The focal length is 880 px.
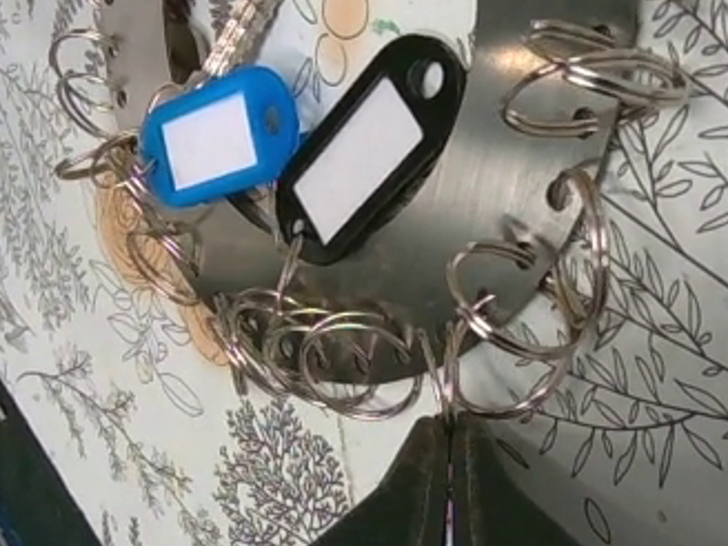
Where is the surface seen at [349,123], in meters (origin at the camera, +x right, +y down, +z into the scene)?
(-0.002, -0.026, 0.157)

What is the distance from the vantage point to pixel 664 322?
0.120 meters

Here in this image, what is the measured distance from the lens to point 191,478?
0.763 feet

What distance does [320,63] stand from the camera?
0.558ft

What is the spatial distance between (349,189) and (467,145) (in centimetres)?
2.8

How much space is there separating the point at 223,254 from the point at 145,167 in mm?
27

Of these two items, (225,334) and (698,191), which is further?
(225,334)

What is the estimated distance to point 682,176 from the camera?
11.6cm

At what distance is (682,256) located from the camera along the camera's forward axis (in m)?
0.117

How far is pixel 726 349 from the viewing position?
11.4cm

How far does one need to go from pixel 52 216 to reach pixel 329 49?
0.140 m

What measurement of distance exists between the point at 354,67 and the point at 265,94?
18mm

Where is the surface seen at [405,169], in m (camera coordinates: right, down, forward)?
(0.007, -0.017, 0.148)

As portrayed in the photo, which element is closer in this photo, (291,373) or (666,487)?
(666,487)

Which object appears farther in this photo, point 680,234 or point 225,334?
point 225,334

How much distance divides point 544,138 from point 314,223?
0.053 meters

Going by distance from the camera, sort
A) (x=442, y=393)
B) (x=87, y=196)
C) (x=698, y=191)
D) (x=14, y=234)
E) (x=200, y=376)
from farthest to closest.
(x=14, y=234) → (x=87, y=196) → (x=200, y=376) → (x=442, y=393) → (x=698, y=191)

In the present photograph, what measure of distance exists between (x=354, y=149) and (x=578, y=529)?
75mm

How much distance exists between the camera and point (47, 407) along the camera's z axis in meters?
0.301

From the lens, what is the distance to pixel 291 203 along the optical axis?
0.556 ft

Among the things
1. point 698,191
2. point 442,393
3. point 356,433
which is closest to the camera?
point 698,191

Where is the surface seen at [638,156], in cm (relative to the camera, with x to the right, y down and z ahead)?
(3.9, -1.6, 12.0)

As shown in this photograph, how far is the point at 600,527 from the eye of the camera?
13.4 centimetres
